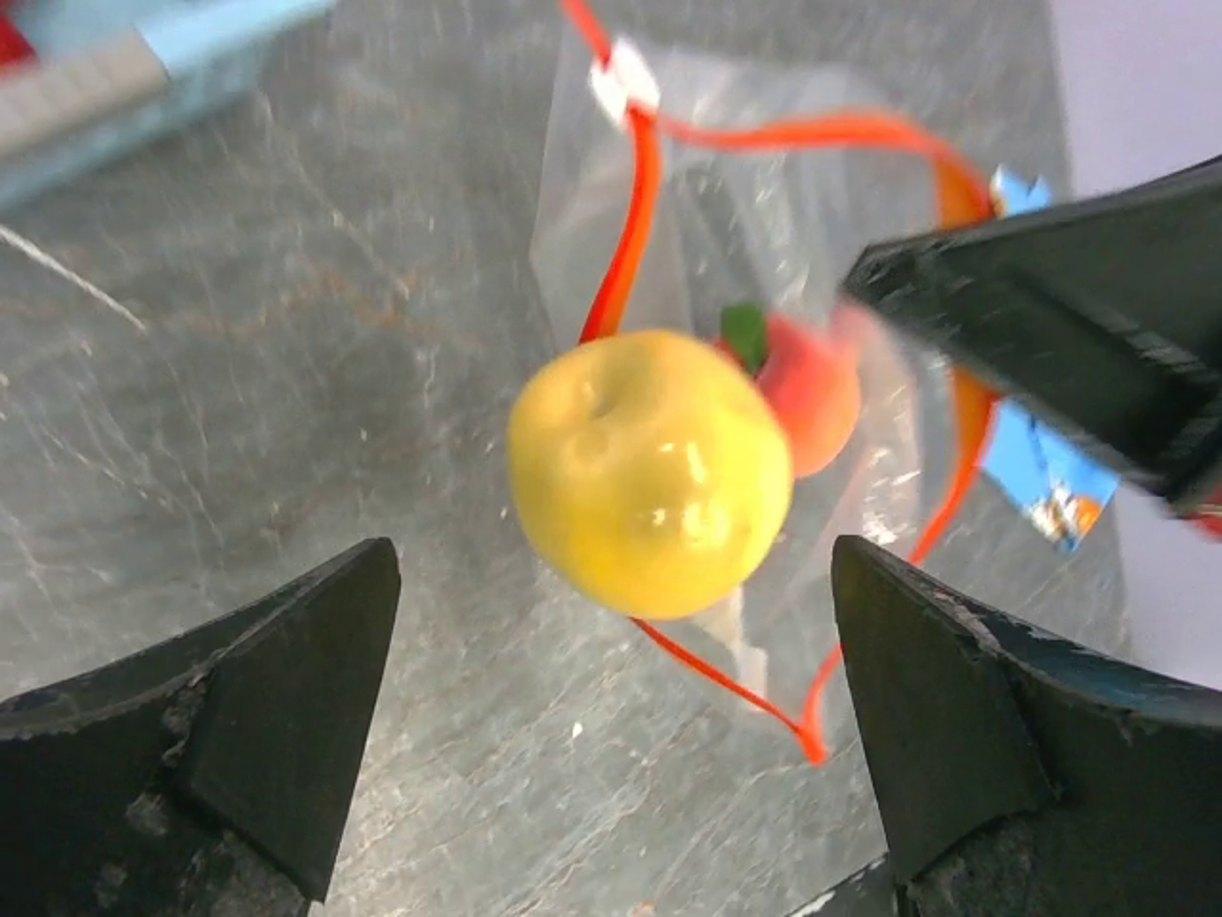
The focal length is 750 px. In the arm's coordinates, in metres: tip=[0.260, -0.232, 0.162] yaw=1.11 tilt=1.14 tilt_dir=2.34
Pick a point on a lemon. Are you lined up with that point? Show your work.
Lemon: at (650, 472)
Where the gripper would land if lowered straight down: (371, 563)
Offset right in the image ~ 0.017 m
Offset up in the image ~ 0.018 m
Image right, in the arm's axes = (cos(yaw), sin(yaw)) = (cos(1.11), sin(1.11)) = (0.445, 0.896)
Image up, in the arm's axes = (-sin(yaw), cos(yaw)) = (-0.896, 0.445)
Move = offset right * image right + offset up * image up = 0.017 * (0.445, 0.896) + 0.018 * (-0.896, 0.445) = (-0.009, 0.023) m
Goal = tip + move = (0.260, -0.232) + (-0.009, 0.023) = (0.251, -0.209) m
Distance to move = sqrt((-0.009)**2 + 0.023**2) = 0.025 m
Lined up (within 0.02 m)? 0.025 >= 0.02, so no
